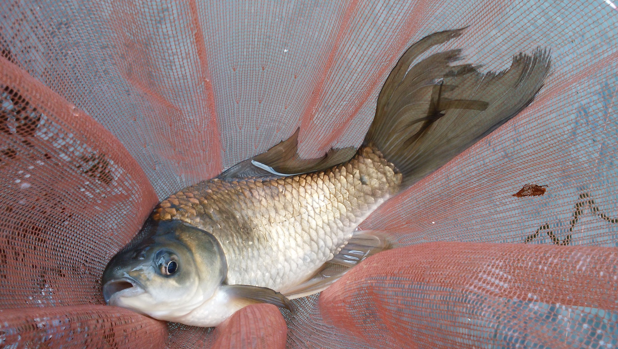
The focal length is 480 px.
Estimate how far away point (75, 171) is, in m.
0.244
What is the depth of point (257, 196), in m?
0.314
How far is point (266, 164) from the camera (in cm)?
33.6
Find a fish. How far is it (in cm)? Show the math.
Pixel: (311, 198)
Edge pixels: (120, 306), (546, 52)
Apparent size = √((546 − 120)² + (306 − 52)²) = 496 px
Real size ≈ 32.0 cm
Distance from the camera = focal length × real size / apparent size = 480 × 32.0 / 496 = 31.0 cm
